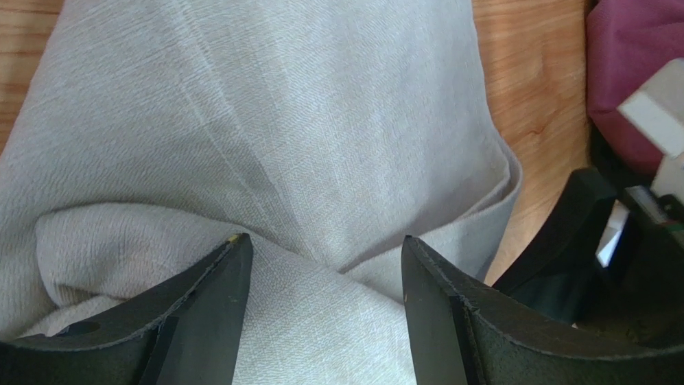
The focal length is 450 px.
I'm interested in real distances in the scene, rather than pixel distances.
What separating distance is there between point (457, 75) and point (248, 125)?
0.129 metres

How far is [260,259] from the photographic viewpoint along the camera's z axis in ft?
0.516

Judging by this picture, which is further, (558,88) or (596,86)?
(596,86)

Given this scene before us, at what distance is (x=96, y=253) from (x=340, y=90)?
0.357ft

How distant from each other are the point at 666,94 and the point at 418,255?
0.103 m

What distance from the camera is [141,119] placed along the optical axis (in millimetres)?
127

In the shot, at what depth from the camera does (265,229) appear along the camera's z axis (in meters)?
0.164

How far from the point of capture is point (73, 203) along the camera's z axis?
4.70 inches

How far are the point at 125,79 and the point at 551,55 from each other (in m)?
0.297

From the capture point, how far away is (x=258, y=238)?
0.159 metres

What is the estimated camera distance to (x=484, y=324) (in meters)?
0.078

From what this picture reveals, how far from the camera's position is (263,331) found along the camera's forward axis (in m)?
0.154

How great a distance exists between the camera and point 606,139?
0.385 m

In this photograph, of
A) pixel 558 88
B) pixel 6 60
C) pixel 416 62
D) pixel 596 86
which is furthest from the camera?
pixel 596 86

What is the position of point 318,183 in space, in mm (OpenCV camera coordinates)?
(-10, -4, 180)

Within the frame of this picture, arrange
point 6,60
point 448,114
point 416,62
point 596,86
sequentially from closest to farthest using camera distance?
1. point 6,60
2. point 416,62
3. point 448,114
4. point 596,86

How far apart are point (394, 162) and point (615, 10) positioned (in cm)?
27.5

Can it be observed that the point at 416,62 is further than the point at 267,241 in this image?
Yes

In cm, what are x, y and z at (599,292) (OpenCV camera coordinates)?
(12.3, 4.8, 21.7)

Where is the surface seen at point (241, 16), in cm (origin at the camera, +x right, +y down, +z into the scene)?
(-3.4, -5.9, 14.8)

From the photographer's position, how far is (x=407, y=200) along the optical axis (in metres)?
0.221

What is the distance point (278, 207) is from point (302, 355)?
0.181ft

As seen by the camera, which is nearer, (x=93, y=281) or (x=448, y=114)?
(x=93, y=281)
